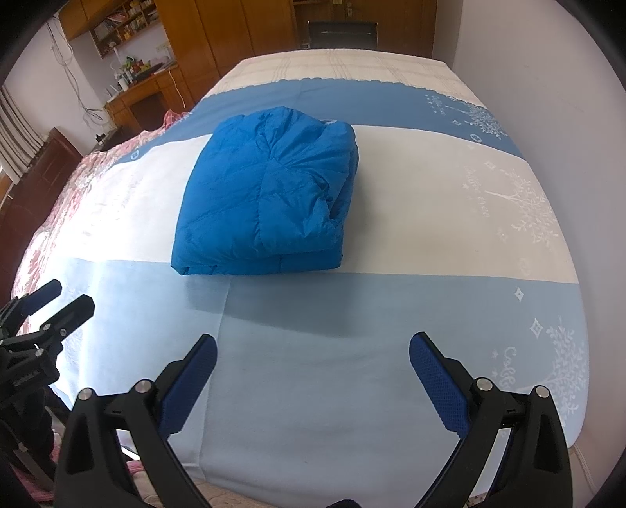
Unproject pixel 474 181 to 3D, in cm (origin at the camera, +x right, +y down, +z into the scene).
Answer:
(27.7, -14.5, 32.9)

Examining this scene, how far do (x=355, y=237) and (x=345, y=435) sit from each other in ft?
0.77

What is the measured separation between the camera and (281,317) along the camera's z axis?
0.27m

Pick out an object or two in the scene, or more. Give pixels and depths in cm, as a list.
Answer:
- bed [430,219]: 30.2 cm

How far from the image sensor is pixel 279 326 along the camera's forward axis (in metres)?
0.26

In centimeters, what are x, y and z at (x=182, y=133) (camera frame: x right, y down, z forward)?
(-33.3, -33.4, 47.6)

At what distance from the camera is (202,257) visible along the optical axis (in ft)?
0.81

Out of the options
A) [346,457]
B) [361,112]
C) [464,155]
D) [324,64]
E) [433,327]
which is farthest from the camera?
[324,64]

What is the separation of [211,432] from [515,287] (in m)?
0.43

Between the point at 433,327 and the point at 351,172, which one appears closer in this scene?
the point at 433,327

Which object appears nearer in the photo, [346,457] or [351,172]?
[346,457]

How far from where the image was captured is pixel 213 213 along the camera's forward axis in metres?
0.25

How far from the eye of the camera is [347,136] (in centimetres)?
27.0

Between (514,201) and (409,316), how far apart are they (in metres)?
0.31

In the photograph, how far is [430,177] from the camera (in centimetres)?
33.6

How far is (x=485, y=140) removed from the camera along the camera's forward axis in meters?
0.39

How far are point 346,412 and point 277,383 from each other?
79 millimetres

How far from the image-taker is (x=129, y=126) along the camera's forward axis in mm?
1660
